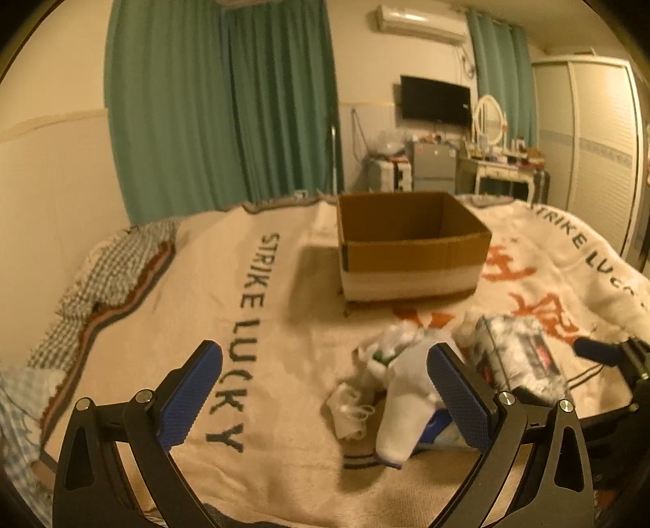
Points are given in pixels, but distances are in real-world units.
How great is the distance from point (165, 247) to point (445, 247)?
25.38 inches

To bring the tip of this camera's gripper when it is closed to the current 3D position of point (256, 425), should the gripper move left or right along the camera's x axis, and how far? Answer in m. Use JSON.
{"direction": "left", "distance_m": 0.065}

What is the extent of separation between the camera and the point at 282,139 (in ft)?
6.499

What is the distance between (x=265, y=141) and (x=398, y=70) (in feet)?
4.542

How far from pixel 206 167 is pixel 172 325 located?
1422mm

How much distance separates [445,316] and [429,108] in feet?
7.224

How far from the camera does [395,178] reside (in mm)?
1731

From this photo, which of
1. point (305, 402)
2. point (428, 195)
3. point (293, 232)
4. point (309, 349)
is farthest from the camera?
point (293, 232)

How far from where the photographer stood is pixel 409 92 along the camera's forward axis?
1.649 meters

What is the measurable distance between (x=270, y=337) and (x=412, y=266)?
0.681 feet

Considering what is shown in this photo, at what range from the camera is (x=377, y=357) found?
22.1 cm

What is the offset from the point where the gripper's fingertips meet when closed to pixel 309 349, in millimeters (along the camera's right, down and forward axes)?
(-16, 61, 174)

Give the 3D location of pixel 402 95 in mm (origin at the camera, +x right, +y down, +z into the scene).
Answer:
(688, -1521, 1669)

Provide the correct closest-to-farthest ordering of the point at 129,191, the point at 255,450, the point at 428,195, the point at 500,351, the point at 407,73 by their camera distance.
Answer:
the point at 500,351 → the point at 255,450 → the point at 428,195 → the point at 129,191 → the point at 407,73

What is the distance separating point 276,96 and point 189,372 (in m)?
2.354

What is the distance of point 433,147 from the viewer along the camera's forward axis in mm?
1631

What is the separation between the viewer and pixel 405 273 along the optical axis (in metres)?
0.306

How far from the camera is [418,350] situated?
19.1 cm

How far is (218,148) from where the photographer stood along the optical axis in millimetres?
1530

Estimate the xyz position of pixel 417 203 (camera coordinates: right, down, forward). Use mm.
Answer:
(180, -132, 437)

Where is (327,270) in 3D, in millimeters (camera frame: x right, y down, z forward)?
(9, -4, 431)

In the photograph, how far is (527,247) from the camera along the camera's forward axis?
41.0 centimetres

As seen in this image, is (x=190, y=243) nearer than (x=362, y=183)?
Yes

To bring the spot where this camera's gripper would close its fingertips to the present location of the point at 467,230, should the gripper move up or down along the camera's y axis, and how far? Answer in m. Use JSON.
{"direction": "up", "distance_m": 0.103}

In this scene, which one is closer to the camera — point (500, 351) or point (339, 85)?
point (500, 351)

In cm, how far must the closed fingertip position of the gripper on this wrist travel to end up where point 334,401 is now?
12.9

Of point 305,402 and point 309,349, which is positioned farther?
point 309,349
